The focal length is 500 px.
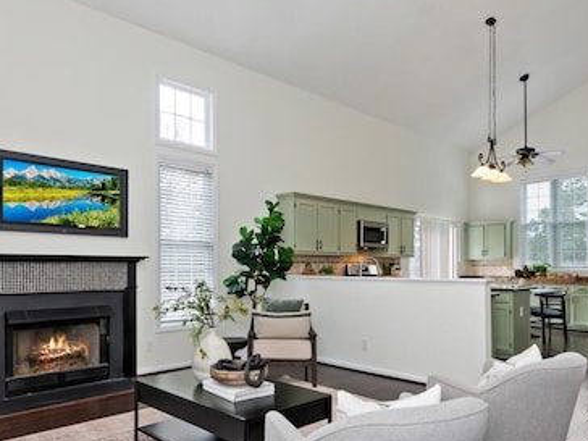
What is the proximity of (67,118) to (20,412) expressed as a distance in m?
2.82

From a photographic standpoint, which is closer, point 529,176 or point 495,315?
point 495,315

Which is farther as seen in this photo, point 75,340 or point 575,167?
point 575,167

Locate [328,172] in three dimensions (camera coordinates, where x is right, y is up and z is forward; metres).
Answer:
(0.55, 0.73, 7.92)

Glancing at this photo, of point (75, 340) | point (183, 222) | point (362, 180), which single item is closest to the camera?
point (75, 340)

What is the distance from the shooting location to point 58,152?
503 centimetres

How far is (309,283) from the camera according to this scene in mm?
6420

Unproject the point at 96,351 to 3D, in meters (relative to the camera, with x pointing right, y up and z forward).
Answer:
(-2.07, -1.38, 5.11)

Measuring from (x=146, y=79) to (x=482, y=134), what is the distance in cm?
730

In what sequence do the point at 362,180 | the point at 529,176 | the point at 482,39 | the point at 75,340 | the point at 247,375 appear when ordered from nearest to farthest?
the point at 247,375 → the point at 75,340 → the point at 482,39 → the point at 362,180 → the point at 529,176

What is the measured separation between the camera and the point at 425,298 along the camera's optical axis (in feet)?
16.7

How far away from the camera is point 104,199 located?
5.31 m

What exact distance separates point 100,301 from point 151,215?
3.67 ft

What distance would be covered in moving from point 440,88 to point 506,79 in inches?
45.7

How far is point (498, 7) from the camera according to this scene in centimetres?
650

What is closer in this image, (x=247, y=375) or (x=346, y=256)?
(x=247, y=375)

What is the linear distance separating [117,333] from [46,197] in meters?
1.54

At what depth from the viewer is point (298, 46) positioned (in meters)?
6.58

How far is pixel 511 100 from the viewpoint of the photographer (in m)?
9.27

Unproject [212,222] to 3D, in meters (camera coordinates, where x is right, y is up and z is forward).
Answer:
(-1.02, -0.04, 6.26)

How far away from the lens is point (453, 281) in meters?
4.85

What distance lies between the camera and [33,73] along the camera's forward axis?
4.92 m

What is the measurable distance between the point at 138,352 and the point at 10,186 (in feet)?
6.91
